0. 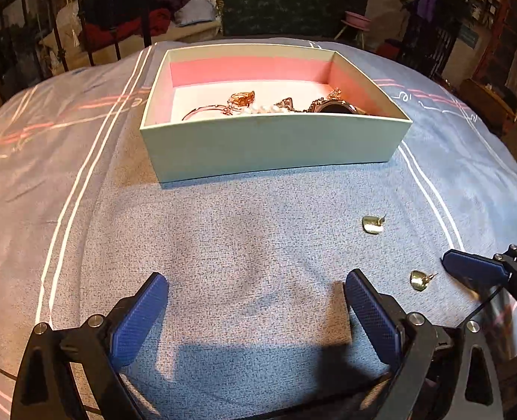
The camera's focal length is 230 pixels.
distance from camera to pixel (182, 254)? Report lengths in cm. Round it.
13 centimetres
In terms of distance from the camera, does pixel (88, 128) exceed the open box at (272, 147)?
Yes
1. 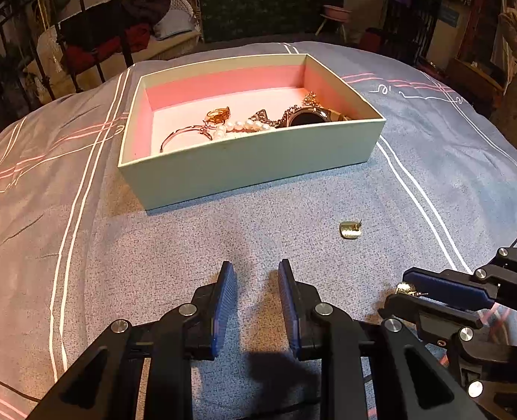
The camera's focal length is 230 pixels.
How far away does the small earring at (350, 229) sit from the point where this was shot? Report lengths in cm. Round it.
15 centimetres
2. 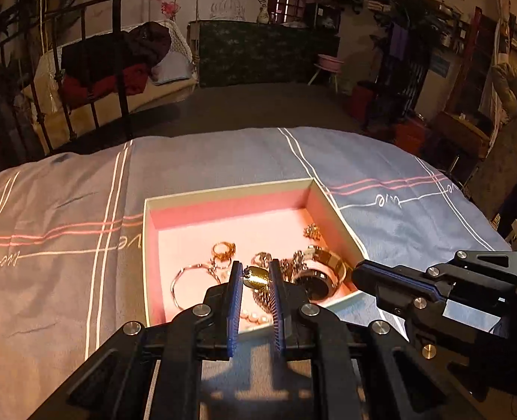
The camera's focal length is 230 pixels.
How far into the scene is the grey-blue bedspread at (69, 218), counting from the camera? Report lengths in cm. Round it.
26 centimetres
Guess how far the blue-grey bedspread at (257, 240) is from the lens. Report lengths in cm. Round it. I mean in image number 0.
13 centimetres
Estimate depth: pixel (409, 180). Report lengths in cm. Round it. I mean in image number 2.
39 centimetres
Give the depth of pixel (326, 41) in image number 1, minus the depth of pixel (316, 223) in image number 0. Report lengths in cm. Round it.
189 centimetres
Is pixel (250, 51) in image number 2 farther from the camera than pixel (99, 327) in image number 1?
Yes
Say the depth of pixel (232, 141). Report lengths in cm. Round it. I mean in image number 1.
14 centimetres
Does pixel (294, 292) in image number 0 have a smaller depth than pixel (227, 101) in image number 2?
Yes
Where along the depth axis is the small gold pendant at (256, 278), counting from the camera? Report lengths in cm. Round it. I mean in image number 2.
13 centimetres
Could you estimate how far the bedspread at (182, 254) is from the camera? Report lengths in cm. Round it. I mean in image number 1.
14 centimetres
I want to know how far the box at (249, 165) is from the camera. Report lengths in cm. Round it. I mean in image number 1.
16 centimetres
